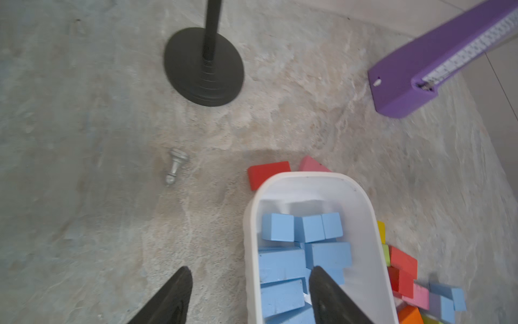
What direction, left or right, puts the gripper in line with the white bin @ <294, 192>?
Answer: Right
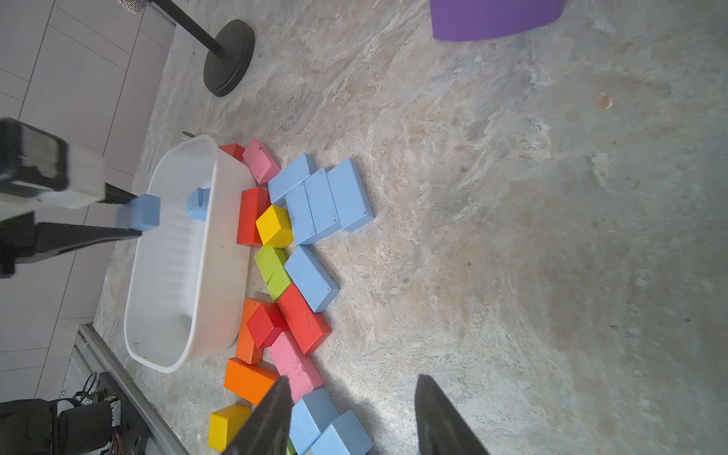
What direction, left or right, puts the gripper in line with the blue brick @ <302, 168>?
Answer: Left
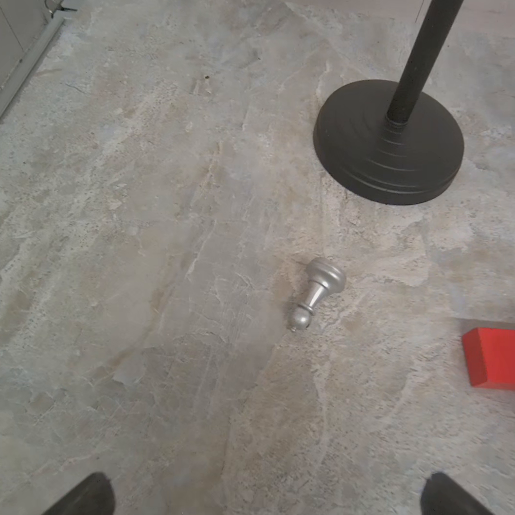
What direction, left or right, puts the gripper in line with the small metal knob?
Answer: Right
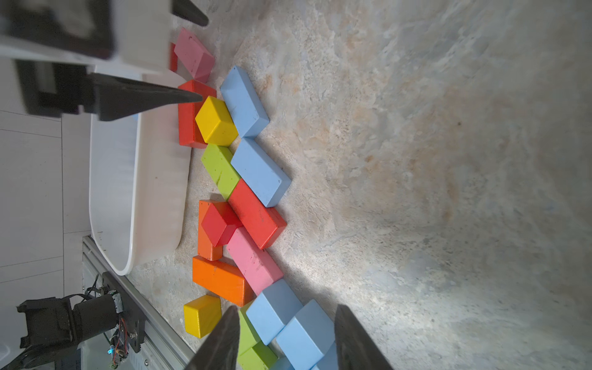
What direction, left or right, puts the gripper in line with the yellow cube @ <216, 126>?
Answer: Left
